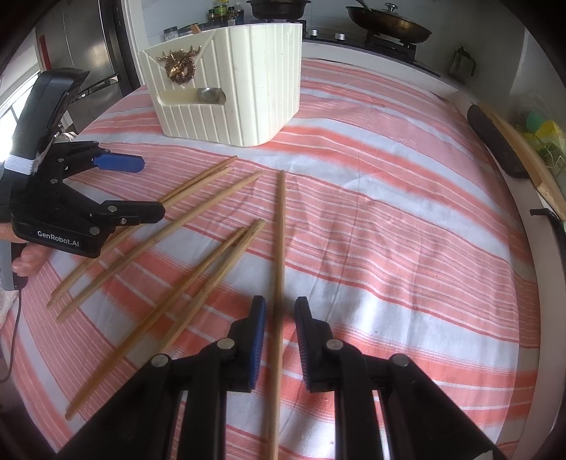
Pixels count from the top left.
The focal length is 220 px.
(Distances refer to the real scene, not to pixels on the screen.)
The estimated distance from the spot at pixel 365,217 to the spot at pixel 290,160 is 9 centimetres.
The estimated distance from the spot at pixel 119,318 to the spot at pixel 415,267 is 22 centimetres.
The estimated distance from the spot at pixel 337,264 to the spot at pixel 209,85 is 18 centimetres.
The spot at pixel 337,264 is at a depth of 14 centimetres.
